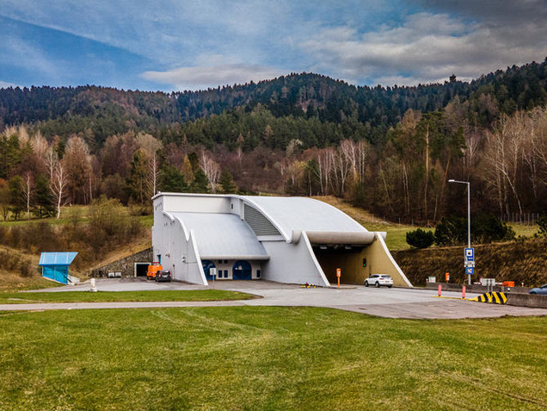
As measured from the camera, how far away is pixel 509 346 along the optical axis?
12.5 m

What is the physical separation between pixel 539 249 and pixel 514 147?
115ft

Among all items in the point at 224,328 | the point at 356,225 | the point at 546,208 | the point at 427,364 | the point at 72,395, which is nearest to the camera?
the point at 72,395

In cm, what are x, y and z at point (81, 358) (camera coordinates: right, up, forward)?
(-404, -322, 1081)

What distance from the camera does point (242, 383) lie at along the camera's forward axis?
30.7ft

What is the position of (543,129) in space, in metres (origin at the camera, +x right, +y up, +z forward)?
(34.66, 9.72, 66.58)

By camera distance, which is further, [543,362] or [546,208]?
[546,208]

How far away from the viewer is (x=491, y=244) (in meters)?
42.4

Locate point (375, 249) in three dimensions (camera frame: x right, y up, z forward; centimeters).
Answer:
(950, -410, 4817)

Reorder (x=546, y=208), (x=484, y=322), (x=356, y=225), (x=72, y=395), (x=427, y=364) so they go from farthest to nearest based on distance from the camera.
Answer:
(x=546, y=208), (x=356, y=225), (x=484, y=322), (x=427, y=364), (x=72, y=395)

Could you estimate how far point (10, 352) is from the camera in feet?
36.3

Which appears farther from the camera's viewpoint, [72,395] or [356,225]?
[356,225]

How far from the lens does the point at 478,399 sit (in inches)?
331

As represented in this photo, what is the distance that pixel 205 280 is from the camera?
43.8 metres

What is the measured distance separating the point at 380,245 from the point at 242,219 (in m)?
18.0

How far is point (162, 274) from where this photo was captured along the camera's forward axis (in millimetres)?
51104

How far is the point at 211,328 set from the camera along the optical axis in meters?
15.4

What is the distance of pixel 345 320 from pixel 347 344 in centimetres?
549

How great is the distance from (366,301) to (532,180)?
4586 centimetres

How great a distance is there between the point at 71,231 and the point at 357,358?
224 feet

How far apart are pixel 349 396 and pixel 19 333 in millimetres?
9361

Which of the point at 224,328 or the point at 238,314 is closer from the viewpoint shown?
the point at 224,328

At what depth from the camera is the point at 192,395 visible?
8.71 metres
